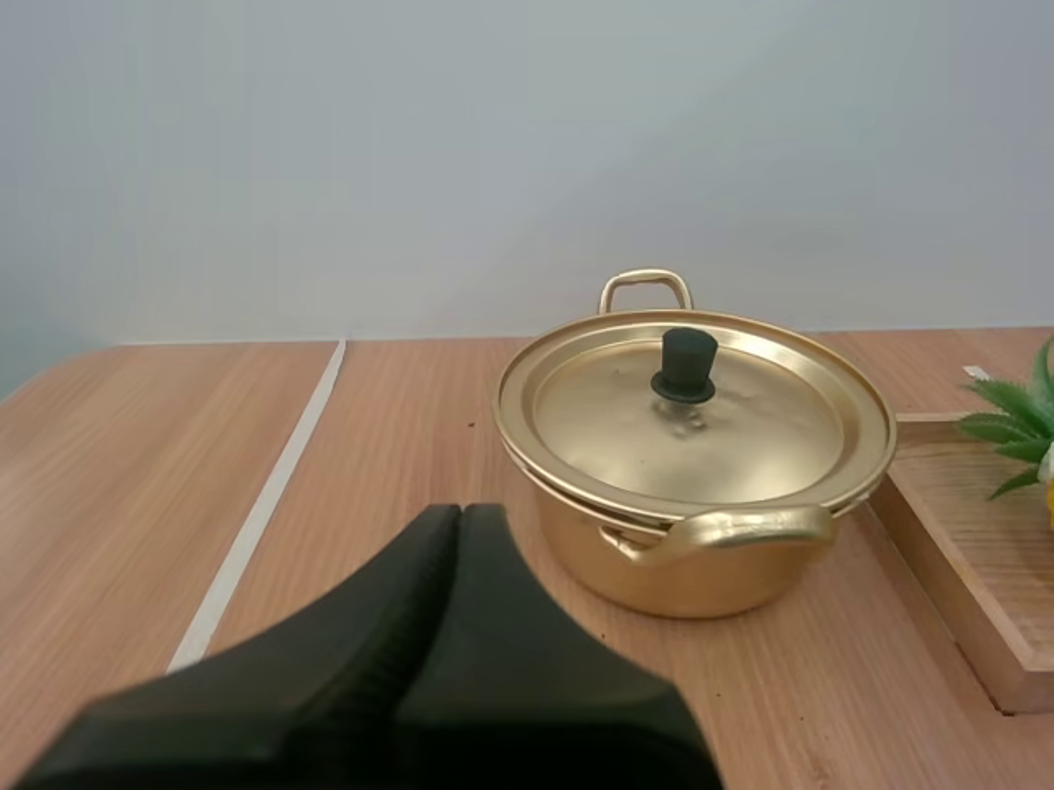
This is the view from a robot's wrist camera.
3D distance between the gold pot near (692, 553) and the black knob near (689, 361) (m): 0.09
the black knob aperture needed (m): 0.02
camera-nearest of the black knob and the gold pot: gold pot
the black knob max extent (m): 0.03
